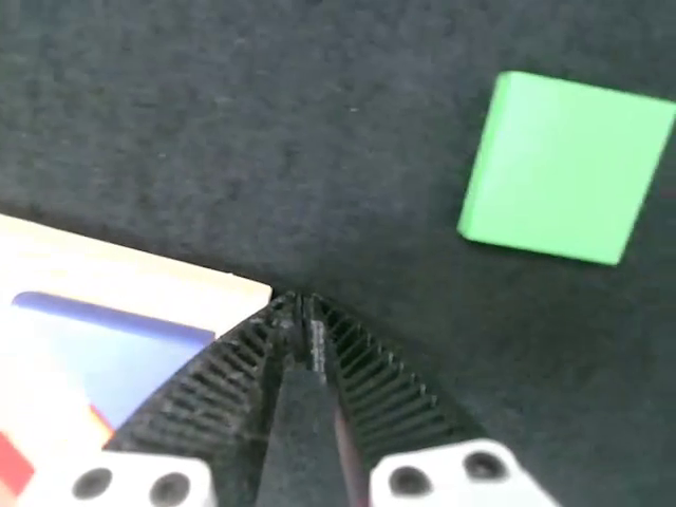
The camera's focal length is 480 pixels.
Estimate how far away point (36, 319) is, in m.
0.116
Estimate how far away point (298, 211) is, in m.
0.115
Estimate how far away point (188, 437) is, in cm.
8.3
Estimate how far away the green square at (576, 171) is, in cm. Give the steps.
Actual size ≈ 3.7 cm
Endpoints: (477, 152), (648, 186)
Apparent size = sqrt((648 - 477)^2 + (186 - 152)^2) = 174 px
Depth = focal length * actual size / apparent size = 480 * 3.7 / 174 = 10.2 cm
